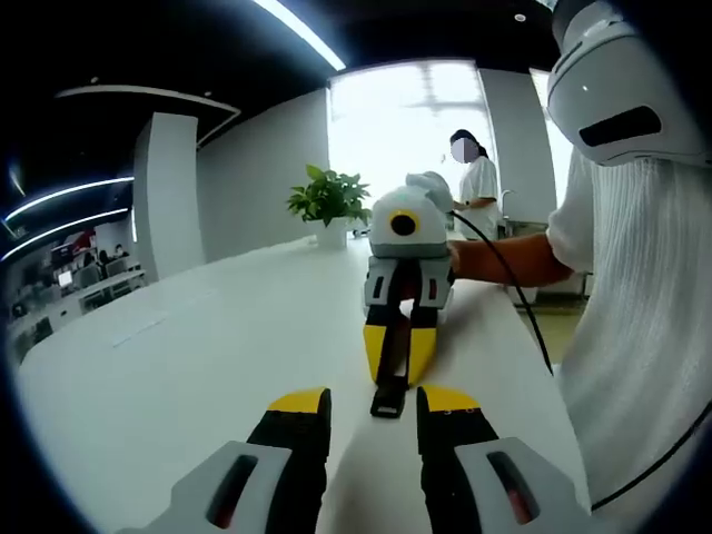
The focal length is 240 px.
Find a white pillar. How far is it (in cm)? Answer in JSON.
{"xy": [169, 244], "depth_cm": 194.0}
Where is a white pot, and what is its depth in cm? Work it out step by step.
Position in the image: (329, 236)
Opposite edges: (314, 233), (346, 233)
Size in the image = 346 - 314 = 32 px
Actual size: about 13.2 cm
Distance from the camera = focal length * actual size / size in the image = 240 * 13.2 / 32 = 99.0 cm
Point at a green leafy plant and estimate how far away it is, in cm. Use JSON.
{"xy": [335, 195], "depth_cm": 88.6}
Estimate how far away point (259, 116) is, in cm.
244.4
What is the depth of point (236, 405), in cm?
14.0
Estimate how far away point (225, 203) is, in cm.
292.6
